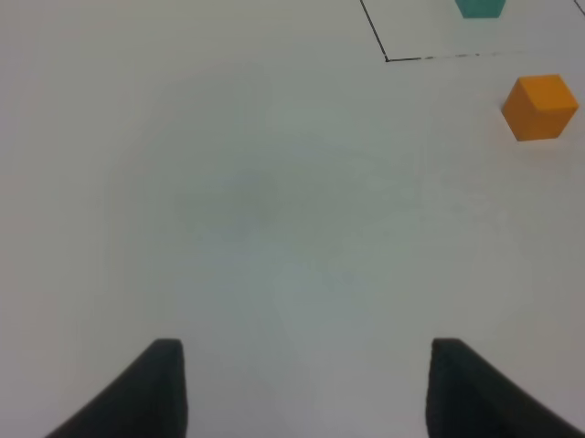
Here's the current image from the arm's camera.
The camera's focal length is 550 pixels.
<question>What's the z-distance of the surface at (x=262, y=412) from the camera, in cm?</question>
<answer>approx. 34 cm</answer>
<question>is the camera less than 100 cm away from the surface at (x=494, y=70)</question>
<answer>yes</answer>
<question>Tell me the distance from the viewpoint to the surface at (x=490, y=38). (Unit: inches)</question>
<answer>approx. 22 in</answer>
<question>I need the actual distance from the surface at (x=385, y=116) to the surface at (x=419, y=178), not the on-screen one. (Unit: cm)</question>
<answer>approx. 7 cm</answer>
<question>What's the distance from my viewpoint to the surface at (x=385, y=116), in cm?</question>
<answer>approx. 49 cm</answer>
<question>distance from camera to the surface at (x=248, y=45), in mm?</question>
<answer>approx. 533 mm</answer>
